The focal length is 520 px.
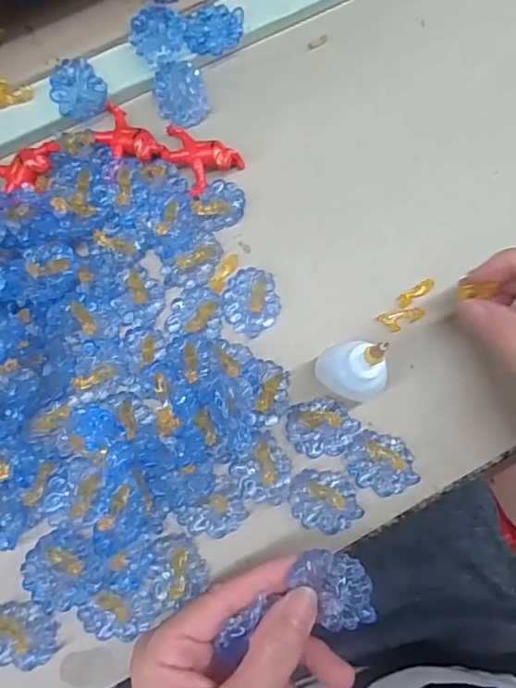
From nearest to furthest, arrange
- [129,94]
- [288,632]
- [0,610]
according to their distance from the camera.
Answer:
[288,632] < [0,610] < [129,94]

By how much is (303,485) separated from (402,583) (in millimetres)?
173

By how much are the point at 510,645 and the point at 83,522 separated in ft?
1.021

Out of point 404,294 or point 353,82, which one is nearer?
point 404,294

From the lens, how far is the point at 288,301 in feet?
0.971

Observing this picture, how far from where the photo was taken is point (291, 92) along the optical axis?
321mm

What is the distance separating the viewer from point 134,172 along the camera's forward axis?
0.967ft

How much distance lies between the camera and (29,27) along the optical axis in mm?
310

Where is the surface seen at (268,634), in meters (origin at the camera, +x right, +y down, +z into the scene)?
(0.004, 0.118, 0.210)

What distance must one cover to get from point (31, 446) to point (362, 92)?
28.7cm

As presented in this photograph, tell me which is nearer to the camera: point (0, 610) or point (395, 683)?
point (0, 610)

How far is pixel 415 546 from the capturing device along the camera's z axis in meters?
0.387

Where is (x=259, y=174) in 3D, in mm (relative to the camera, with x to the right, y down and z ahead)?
(1, -102, 311)

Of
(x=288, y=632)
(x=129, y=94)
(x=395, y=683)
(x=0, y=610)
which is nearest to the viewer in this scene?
(x=288, y=632)

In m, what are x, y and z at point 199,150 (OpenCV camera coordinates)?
(-0.034, -0.111, 0.296)

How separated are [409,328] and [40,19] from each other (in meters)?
0.286

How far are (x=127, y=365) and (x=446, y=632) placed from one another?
296mm

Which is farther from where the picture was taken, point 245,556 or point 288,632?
point 245,556

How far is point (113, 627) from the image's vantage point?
261 mm

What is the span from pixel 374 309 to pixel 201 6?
0.211 metres

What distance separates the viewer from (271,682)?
199mm

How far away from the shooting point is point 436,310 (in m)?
0.293

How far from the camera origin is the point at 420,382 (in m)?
0.291
